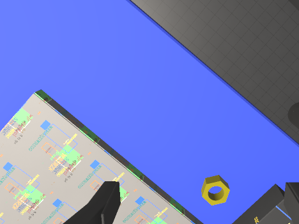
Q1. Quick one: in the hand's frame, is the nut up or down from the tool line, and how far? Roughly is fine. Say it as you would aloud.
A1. down: nine centimetres

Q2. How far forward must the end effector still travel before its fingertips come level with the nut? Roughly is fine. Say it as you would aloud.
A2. fourteen centimetres

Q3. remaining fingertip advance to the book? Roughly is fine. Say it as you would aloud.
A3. thirteen centimetres

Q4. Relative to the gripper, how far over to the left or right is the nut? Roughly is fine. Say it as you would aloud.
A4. right: two centimetres

